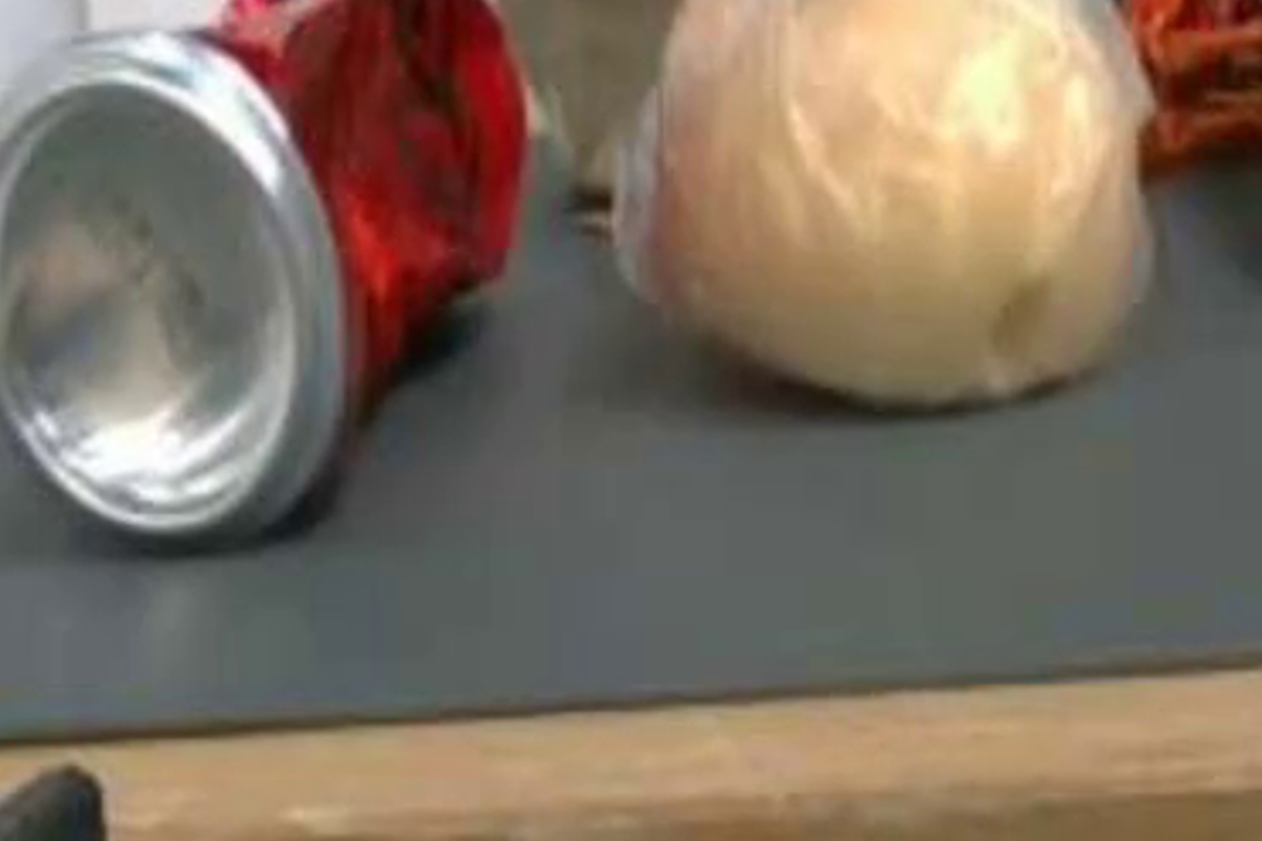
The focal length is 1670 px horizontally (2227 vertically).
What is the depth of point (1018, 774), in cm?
16.3
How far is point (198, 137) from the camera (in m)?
0.21
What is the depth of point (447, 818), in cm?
16.7
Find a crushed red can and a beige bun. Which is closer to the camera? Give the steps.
Crushed red can: at (219, 223), depth ≈ 21.7 cm
Beige bun: at (886, 205), depth ≈ 24.5 cm
Comparison: 21.7 < 24.5
Answer: crushed red can
